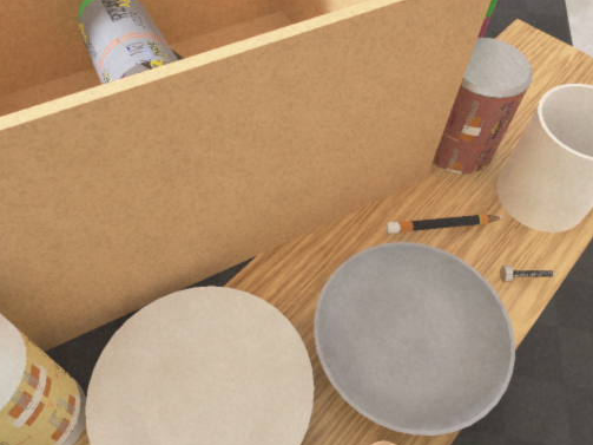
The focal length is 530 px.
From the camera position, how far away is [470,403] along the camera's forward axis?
1.253 feet

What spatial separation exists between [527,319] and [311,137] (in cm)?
23.9

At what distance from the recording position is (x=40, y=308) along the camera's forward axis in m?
0.37

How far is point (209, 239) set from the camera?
409mm

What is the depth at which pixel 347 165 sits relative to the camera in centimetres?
42.5

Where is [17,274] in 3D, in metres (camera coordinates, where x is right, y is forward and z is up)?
(-0.172, 0.334, -0.032)

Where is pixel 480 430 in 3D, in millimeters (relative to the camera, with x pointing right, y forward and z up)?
(136, 392, -153)

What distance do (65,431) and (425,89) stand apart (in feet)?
1.14

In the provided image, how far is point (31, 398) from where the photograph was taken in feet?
1.02

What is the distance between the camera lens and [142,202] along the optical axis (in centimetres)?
33.8

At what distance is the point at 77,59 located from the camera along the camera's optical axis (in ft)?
1.87

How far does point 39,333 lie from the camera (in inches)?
15.60

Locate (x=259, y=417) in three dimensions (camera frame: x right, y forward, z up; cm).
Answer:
(-2.6, 39.1, -14.2)

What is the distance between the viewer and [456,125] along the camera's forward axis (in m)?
0.47
